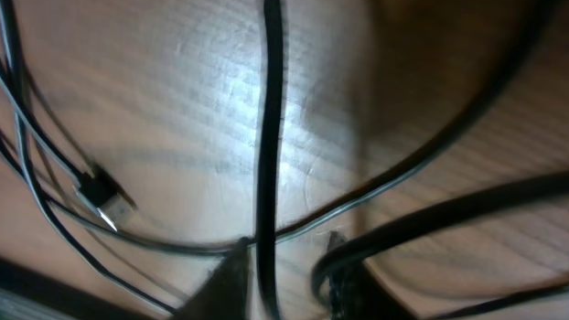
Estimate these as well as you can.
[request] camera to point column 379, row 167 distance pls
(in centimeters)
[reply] ~12.0 cm
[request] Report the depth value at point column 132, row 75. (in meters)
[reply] ~0.122 m
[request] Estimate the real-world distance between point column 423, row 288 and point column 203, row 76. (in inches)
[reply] ~5.8 in
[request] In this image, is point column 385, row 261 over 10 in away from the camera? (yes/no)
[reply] no
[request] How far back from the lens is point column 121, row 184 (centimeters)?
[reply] ~16.2 cm
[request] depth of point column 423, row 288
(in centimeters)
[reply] ~15.4 cm
